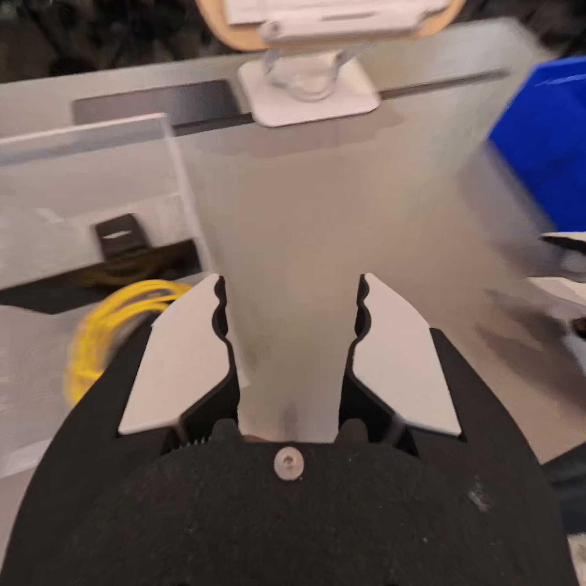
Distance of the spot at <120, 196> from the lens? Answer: Depth: 0.328 m.
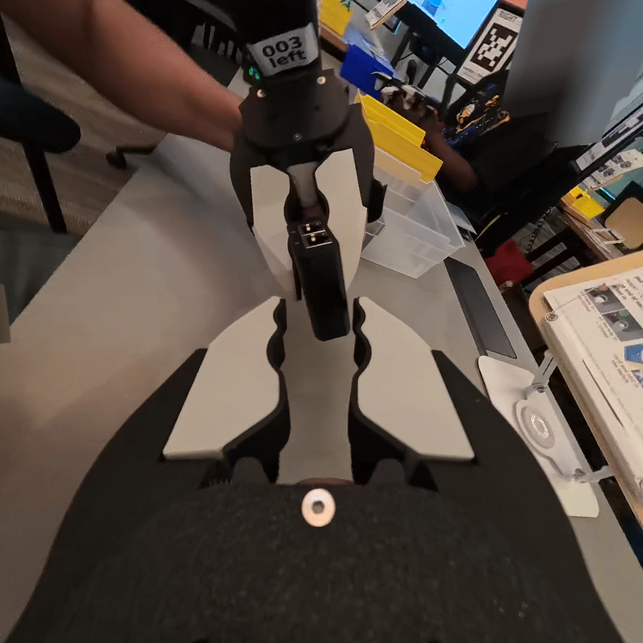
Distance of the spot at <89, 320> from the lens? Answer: Depth: 0.232 m.
